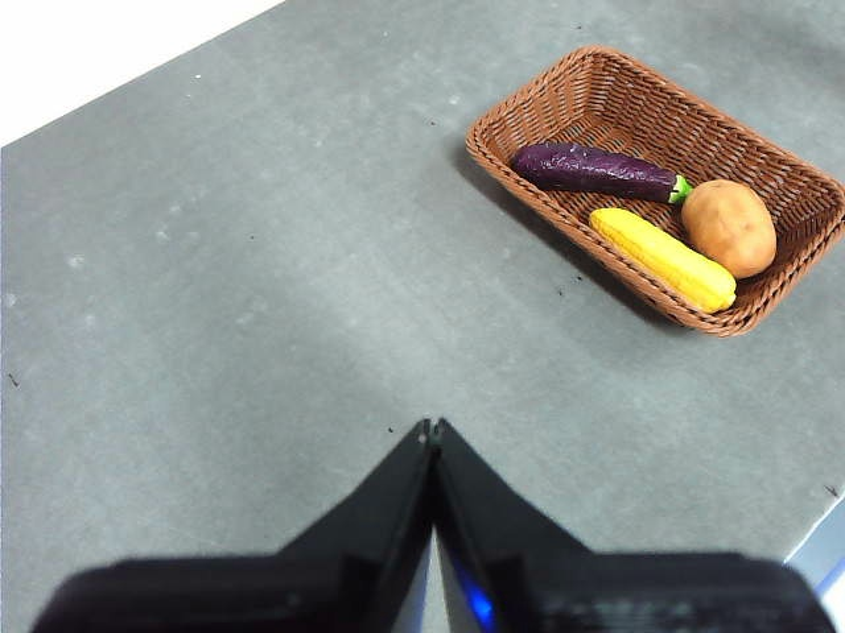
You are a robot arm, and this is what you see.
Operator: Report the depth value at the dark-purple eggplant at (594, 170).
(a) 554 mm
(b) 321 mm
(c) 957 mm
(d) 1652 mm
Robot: (a)
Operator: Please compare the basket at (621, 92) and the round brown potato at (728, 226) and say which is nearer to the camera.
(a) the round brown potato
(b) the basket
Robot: (a)
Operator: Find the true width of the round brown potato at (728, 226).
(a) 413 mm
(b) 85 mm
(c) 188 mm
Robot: (b)
